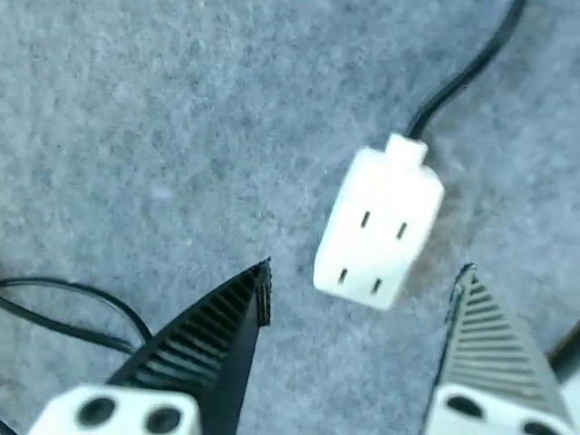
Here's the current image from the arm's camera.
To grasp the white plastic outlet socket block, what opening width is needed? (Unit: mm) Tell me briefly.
About 31 mm across.
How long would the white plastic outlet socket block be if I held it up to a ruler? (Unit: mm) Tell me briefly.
It comes to about 55 mm.
